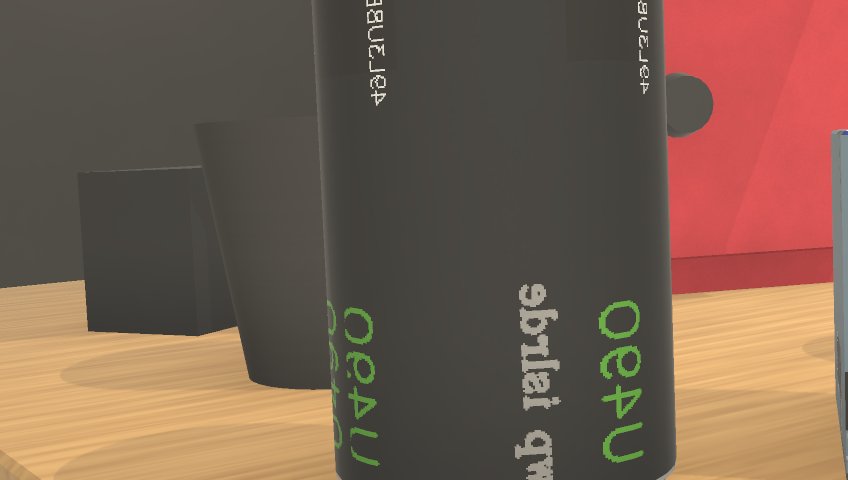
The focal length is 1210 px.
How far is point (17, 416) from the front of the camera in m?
0.35

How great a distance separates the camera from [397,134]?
229 mm

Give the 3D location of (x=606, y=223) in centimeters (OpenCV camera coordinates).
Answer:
(3.5, -0.3, 23.0)

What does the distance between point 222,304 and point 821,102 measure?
0.28m

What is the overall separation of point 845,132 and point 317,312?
0.17m

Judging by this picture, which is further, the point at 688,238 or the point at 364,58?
the point at 688,238

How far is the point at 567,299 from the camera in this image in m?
0.23

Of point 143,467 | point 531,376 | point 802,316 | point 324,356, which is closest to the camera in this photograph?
point 531,376

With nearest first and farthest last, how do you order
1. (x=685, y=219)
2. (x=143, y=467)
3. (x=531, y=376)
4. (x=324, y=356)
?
(x=531, y=376), (x=143, y=467), (x=324, y=356), (x=685, y=219)

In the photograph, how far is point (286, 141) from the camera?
356 mm

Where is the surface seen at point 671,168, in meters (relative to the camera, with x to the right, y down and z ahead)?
(0.110, -0.032, 0.539)

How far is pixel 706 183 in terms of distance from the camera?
1.783 ft

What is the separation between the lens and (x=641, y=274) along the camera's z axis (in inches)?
9.34

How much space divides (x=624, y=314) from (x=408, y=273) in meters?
0.04

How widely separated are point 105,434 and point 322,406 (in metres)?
0.06

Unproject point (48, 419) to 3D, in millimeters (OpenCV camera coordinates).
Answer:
(-108, 52, 349)

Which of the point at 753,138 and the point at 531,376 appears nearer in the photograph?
the point at 531,376

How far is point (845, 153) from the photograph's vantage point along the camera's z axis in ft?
0.80

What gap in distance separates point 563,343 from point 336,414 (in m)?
0.06

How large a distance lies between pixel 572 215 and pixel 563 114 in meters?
0.02

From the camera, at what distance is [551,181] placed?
225mm

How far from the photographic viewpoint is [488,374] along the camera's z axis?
22.7cm

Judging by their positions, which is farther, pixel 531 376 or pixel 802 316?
pixel 802 316
